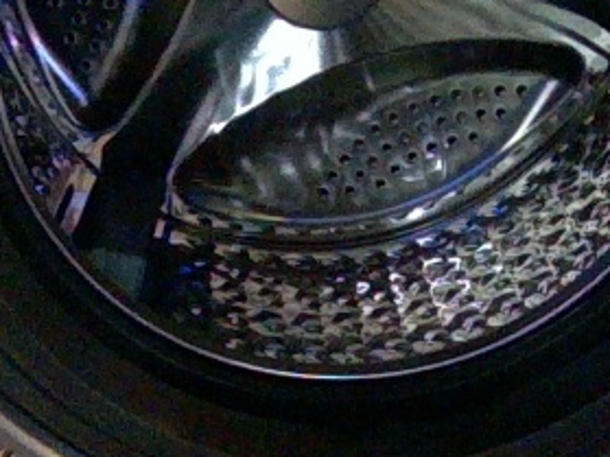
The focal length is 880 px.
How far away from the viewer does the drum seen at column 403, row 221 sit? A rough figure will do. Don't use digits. twenty-five inches
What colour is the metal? The metal is silver.
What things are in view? A perforated metal washing machine drum, a dark rubbery seal around its opening, and a dark strip inside at the left.
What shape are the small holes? Round.
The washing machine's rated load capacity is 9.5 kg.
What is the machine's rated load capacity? 9.5 kg
